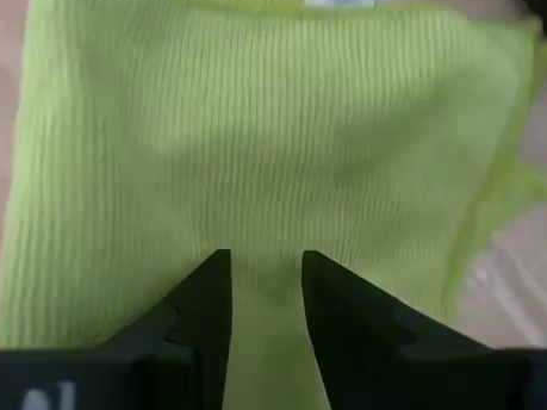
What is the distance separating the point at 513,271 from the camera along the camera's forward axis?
15.1 centimetres

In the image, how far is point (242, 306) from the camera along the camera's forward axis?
0.131m

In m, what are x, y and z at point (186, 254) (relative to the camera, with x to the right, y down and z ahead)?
(-0.028, 0.016, 0.121)

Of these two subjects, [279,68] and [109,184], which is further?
[279,68]

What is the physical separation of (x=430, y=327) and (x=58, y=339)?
77 mm

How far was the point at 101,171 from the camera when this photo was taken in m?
0.100

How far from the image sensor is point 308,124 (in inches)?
4.94

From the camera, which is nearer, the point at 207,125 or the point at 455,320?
the point at 207,125

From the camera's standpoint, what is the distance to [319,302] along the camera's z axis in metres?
0.099

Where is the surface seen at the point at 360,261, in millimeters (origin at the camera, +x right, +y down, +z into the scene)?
(29, 19, 135)

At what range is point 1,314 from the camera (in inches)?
3.18

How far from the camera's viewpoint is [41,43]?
0.337ft

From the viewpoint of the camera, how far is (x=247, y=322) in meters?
0.130

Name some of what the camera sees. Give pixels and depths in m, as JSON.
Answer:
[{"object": "lime green towel", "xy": [262, 134], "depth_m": 0.125}]

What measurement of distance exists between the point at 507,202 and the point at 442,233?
2.7 cm

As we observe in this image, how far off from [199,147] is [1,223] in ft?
0.360

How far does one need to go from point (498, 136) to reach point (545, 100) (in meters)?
0.021
